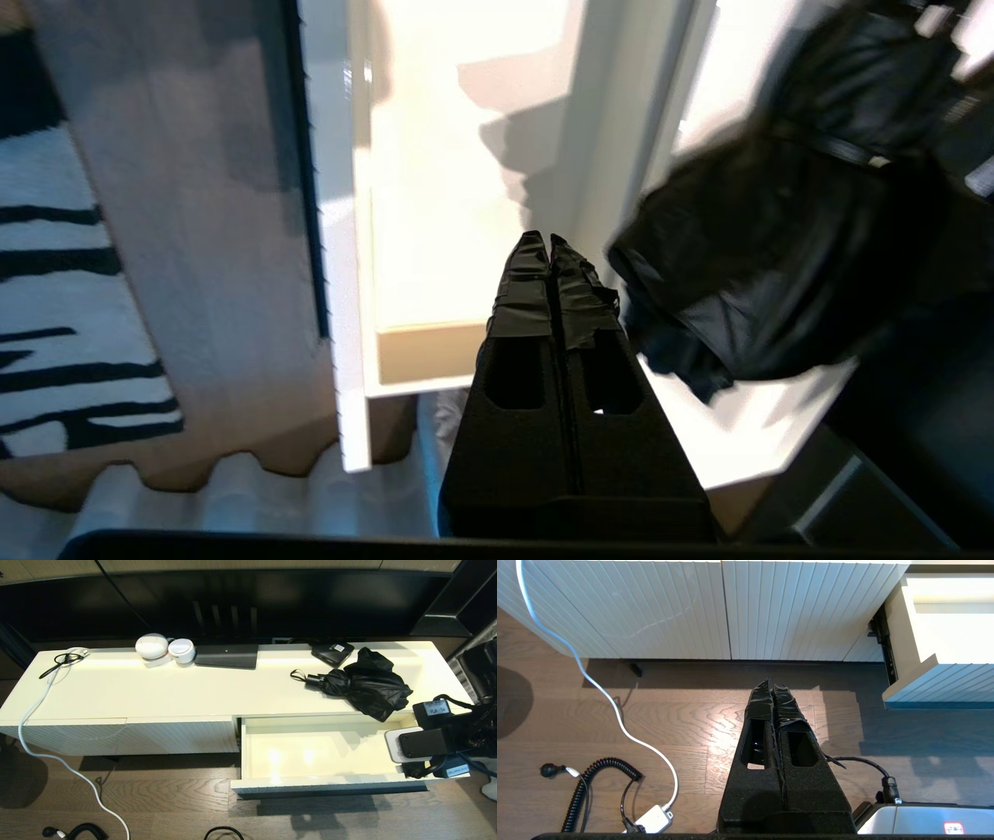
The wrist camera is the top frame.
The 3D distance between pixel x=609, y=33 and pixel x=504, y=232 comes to 7 inches.
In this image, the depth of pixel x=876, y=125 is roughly 10 inches.
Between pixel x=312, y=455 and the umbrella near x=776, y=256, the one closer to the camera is the umbrella near x=776, y=256.
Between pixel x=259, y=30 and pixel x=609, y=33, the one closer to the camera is pixel x=609, y=33.
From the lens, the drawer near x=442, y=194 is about 16 inches away.
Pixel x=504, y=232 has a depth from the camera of 17 inches.
